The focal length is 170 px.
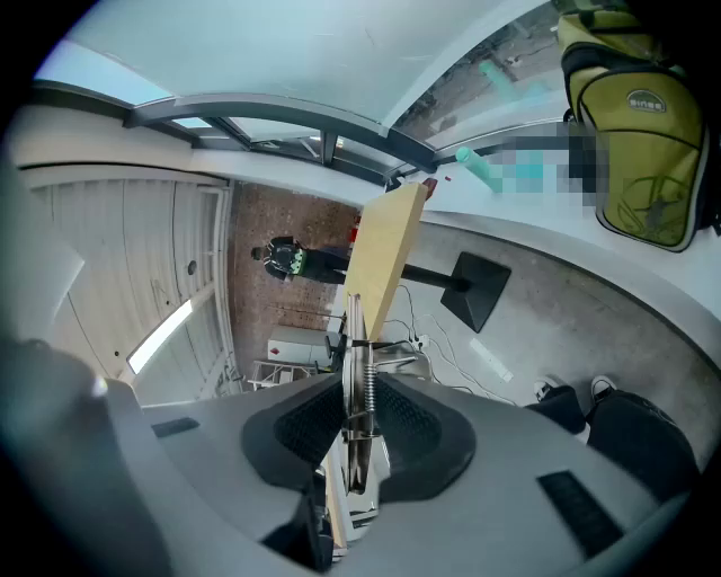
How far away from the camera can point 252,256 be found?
204.5cm

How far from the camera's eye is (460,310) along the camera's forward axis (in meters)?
1.059

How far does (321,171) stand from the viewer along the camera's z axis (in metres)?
1.608

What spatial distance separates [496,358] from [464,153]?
1.003 metres

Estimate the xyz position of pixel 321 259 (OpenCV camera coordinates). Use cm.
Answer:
(-52.8, -37.0, 217.2)

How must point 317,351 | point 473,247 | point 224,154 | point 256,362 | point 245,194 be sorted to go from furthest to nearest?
point 256,362 → point 317,351 → point 245,194 → point 224,154 → point 473,247

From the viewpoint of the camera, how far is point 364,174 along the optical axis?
1702 millimetres

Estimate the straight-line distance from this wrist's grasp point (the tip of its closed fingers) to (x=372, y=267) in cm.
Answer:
57.2

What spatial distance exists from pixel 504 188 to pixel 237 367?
19.286 feet

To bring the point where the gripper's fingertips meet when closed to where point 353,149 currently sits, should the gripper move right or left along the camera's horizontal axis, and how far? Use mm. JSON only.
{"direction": "left", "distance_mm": 85}

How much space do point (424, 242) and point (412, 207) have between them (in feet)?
4.107

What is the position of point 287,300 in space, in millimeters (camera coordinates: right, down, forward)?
(-1579, 261, 3448)

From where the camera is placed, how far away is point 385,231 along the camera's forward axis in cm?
59.1

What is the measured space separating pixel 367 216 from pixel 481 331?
3.117 feet

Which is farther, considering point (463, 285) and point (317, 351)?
point (317, 351)

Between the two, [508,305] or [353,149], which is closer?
[508,305]

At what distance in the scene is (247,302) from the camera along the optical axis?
3259mm

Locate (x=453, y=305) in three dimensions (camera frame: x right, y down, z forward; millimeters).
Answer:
(649, 127, 1122)

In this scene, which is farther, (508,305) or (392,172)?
(392,172)

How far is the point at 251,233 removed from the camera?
8.997 feet

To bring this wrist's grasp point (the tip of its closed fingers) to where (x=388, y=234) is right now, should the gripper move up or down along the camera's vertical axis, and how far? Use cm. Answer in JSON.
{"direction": "up", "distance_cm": 23.4}

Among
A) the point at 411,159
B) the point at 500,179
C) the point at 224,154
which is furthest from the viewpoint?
the point at 224,154

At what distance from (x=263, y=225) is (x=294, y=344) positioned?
236.6cm

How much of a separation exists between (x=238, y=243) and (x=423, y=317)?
3.333 metres

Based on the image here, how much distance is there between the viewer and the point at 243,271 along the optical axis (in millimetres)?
2979

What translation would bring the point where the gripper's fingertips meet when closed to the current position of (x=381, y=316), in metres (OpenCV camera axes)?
(0.070, 0.038, 0.441)

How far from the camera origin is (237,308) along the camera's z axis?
3260 mm
